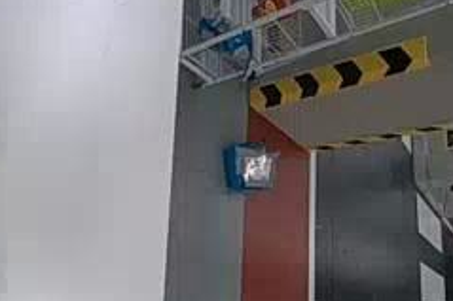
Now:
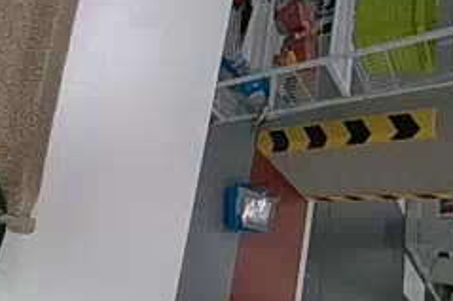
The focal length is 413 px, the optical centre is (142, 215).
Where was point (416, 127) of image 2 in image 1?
[408, 59]
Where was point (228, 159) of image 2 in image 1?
[222, 121]
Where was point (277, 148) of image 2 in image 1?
[270, 102]
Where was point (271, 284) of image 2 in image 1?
[283, 240]
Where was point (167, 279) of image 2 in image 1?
[153, 229]
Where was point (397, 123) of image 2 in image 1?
[388, 58]
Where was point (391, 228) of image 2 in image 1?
[398, 167]
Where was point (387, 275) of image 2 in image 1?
[400, 216]
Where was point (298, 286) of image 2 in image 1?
[310, 238]
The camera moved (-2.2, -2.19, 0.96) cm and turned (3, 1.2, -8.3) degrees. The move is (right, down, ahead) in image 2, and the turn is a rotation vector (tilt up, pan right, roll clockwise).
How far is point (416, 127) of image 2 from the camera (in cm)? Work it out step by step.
Match in image 1: (408, 59)
Lens distortion: small
Without the rotation = (408, 59) rotated by (-3, -1.2, 8.3) degrees = (409, 123)
Shift in x = 409 - 416 = -7 px, too small to triangulate
Depth ~ 174.8 cm
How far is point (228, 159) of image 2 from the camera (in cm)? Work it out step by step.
Match in image 1: (222, 121)
Lens distortion: small
Without the rotation = (222, 121) rotated by (-3, -1.2, 8.3) degrees = (223, 155)
Shift in x = 223 - 228 = -5 px, too small to triangulate
Depth ~ 201.3 cm
